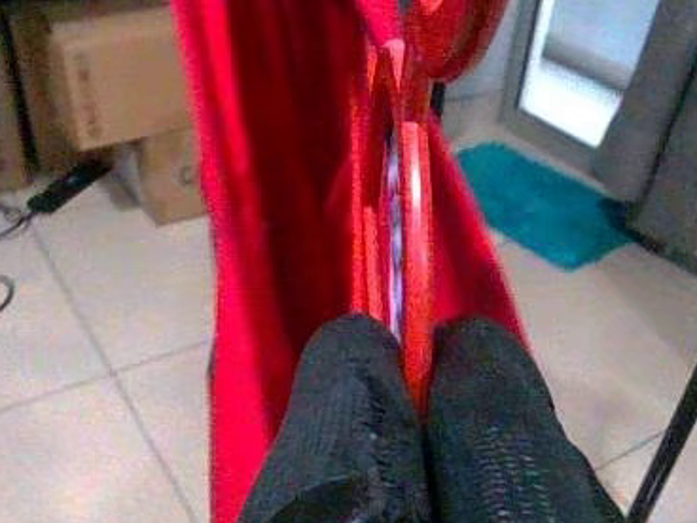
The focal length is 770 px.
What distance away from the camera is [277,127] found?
0.175m

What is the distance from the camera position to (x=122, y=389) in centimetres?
113.0

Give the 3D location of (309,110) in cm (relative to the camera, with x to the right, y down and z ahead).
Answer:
(-0.9, -3.4, 17.5)

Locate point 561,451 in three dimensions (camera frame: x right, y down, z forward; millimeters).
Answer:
(18, 16, 65)

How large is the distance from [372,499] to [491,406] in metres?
0.016

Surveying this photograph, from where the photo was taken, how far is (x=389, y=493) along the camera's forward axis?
6.1 cm

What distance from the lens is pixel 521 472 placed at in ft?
0.205

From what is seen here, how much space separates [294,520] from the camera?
0.059m

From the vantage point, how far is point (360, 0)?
0.145m

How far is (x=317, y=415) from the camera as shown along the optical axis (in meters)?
0.068

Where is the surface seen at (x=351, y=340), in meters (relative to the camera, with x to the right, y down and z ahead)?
(0.000, 0.008, 0.079)

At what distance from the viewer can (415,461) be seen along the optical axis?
6.7cm

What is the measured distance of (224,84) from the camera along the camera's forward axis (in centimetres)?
17.4
